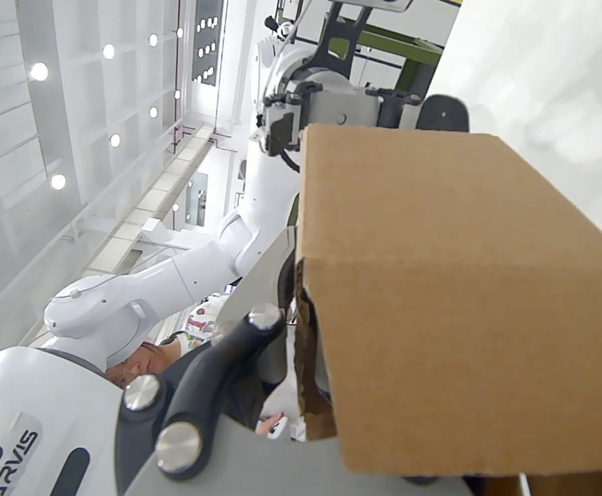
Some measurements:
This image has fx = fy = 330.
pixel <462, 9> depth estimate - 0.42 metres
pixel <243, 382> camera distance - 0.08 metres
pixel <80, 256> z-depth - 5.21 metres
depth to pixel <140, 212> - 5.90 metres
